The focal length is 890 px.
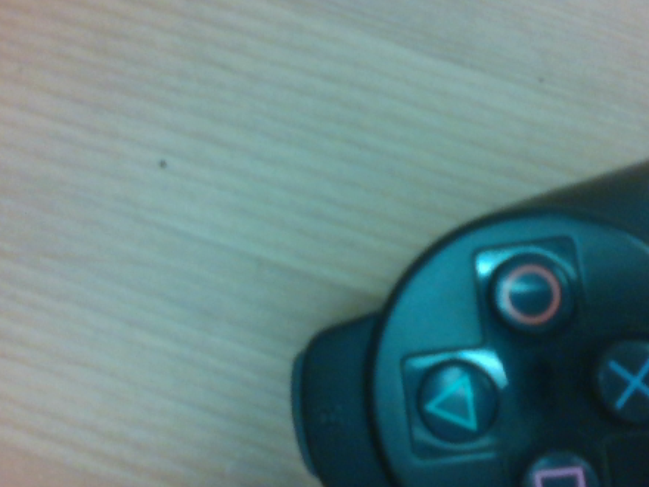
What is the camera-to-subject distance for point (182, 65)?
0.18 meters

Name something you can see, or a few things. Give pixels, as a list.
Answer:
- gamepad (565,402)

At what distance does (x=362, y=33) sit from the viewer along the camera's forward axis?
0.575 feet

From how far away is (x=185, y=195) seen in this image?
0.18m

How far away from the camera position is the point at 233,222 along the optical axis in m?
0.18

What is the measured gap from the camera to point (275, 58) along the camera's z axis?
17.6 centimetres
